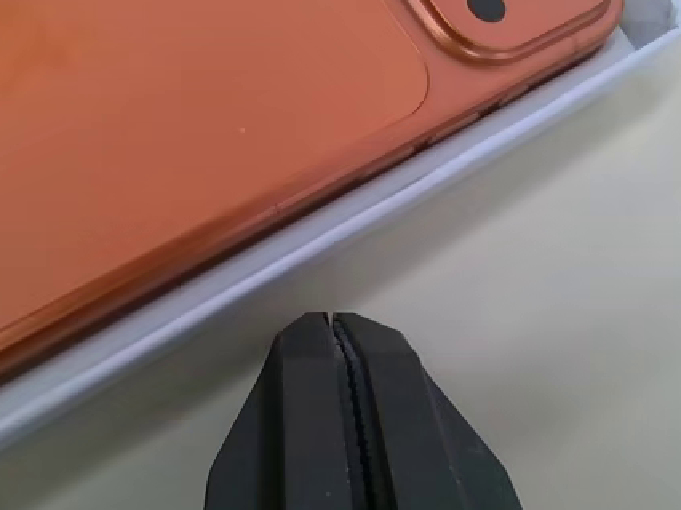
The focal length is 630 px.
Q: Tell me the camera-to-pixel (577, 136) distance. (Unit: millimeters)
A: 124 millimetres
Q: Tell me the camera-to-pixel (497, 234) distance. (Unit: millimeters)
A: 113 millimetres
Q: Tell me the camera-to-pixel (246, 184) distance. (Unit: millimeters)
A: 86 millimetres
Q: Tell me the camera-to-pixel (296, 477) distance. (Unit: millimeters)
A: 59 millimetres
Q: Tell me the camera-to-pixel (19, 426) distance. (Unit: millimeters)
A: 73 millimetres
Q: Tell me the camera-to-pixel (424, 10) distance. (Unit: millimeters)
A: 103 millimetres
